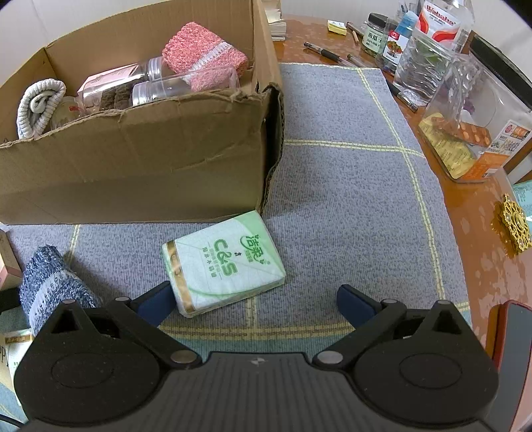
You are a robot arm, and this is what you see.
After swapping the positions of the green tissue pack and the blue-grey sock roll located at column 49, row 282 in an editor, which side of the blue-grey sock roll located at column 49, row 282 is the green tissue pack on, right or left? -> Left.
Shifting the blue-grey sock roll located at column 49, row 282 which way, left or right in the camera view, would widen the horizontal gap between it and the pink knitted roll located at column 195, row 48? -> Left.
If you ran a tape measure from the lens to each object, which of the pink knitted roll located at column 195, row 48 or the blue-grey sock roll located at column 49, row 282 would give the larger reading? -> The pink knitted roll.
A scan reads the image's pixels row by row starting from the bottom. Which does it reach first, the pink knitted roll located at column 195, row 48 or the blue-grey sock roll located at column 49, row 282? -> The blue-grey sock roll.
